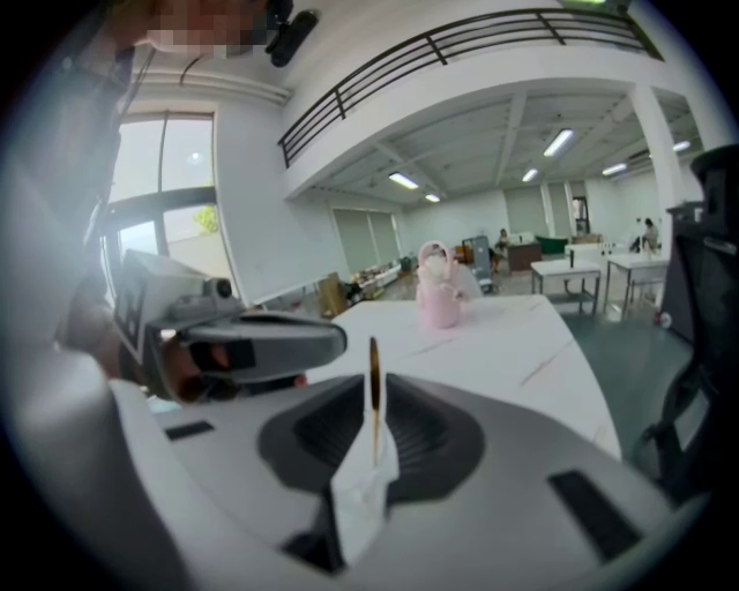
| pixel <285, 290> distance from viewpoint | 2.48 meters |
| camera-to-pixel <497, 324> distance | 0.35 meters |
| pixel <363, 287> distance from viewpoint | 4.60 meters |
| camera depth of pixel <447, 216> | 5.74 meters |
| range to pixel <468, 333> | 0.36 meters |
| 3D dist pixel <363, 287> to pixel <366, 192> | 2.76 meters |
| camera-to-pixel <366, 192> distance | 4.57 meters |
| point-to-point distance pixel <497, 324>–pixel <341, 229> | 4.44 meters |
